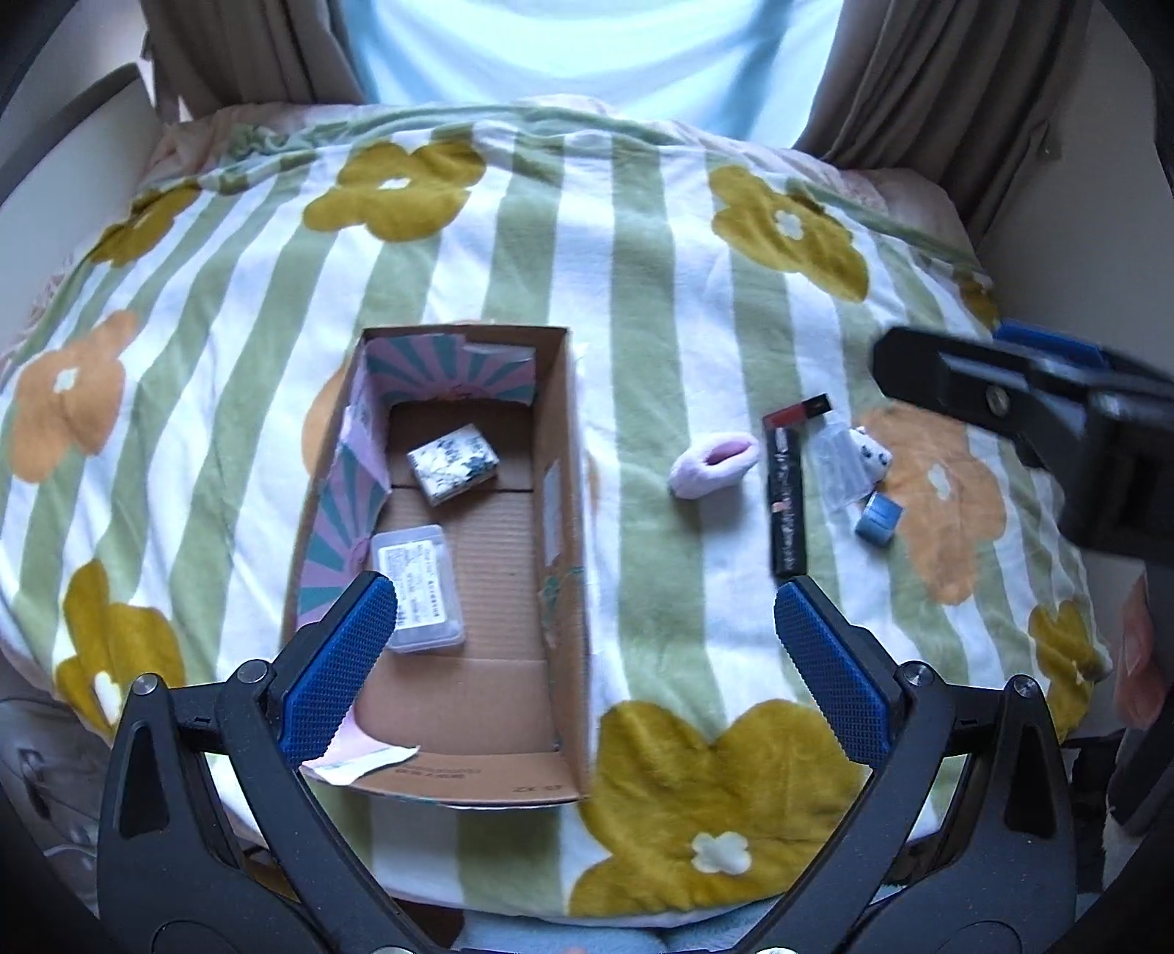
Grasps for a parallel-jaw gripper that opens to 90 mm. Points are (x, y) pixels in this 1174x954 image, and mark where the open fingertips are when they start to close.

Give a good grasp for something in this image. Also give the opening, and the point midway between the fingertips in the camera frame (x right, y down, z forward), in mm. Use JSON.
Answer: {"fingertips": [[688, 429], [731, 512]], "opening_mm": 85, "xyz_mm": [107, 18, 388]}

